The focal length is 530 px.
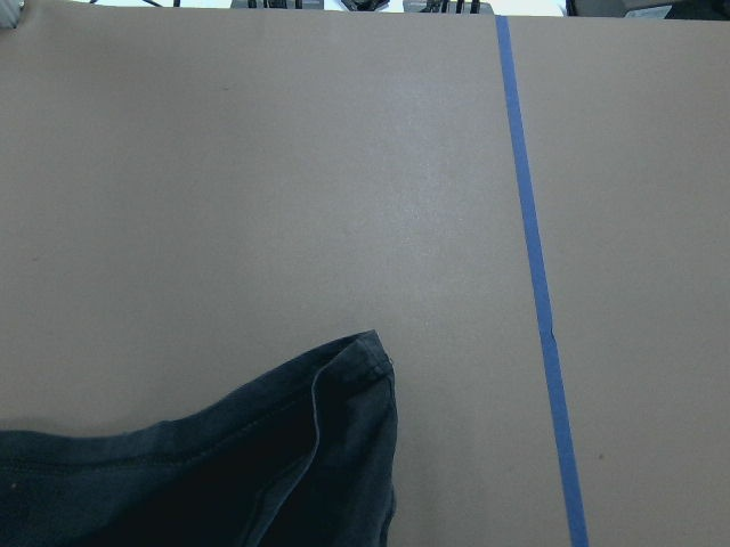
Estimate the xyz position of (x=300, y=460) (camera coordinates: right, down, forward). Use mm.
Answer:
(-36, 104, 290)

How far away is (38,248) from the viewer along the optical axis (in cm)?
33.6

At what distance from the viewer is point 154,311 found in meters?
0.33

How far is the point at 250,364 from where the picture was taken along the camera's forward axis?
0.32m

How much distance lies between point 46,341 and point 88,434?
64 mm

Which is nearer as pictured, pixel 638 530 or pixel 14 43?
pixel 638 530

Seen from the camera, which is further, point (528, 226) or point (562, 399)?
point (528, 226)

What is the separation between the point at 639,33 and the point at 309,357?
15.03 inches

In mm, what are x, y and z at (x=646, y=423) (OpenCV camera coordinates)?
(170, 92, 320)

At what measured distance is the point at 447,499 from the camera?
29.7 cm

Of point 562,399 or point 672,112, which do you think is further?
point 672,112

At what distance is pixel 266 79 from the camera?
39.6 cm

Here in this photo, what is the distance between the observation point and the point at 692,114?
410 mm

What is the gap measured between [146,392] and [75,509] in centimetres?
6.8

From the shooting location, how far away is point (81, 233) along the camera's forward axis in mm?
341

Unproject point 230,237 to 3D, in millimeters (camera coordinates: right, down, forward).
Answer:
(-89, -23, 347)

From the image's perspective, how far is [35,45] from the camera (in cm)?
39.3

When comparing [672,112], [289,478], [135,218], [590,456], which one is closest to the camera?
[289,478]

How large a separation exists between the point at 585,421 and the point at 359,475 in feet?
0.46

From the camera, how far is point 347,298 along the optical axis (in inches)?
13.27

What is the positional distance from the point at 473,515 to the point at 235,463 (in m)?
0.14

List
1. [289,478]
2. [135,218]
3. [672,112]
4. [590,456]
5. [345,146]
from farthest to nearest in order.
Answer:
[672,112]
[345,146]
[135,218]
[590,456]
[289,478]

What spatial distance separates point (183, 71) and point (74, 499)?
0.968 feet
